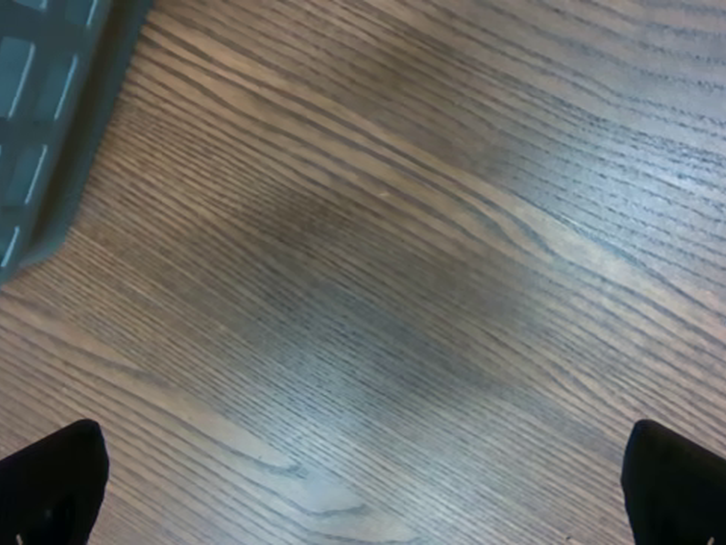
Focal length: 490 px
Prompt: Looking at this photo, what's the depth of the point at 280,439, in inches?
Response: 9.8 in

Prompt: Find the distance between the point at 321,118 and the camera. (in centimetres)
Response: 21.4 cm

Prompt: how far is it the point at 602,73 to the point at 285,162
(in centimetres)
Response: 13.4 cm

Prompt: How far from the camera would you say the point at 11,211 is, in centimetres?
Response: 19.2 cm

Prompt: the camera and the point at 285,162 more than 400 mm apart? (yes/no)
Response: No

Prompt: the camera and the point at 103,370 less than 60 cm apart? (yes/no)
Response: Yes

